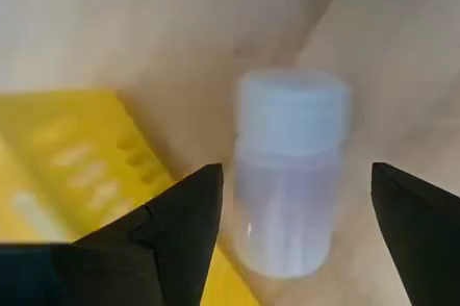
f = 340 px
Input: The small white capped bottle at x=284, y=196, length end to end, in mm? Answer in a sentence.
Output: The estimate for the length of the small white capped bottle at x=284, y=196 is 75 mm.
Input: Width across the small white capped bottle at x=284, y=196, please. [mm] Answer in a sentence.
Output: Side to side, the width of the small white capped bottle at x=284, y=196 is about 39 mm.
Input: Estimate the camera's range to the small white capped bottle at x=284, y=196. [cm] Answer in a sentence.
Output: The range from the camera to the small white capped bottle at x=284, y=196 is 11.6 cm.
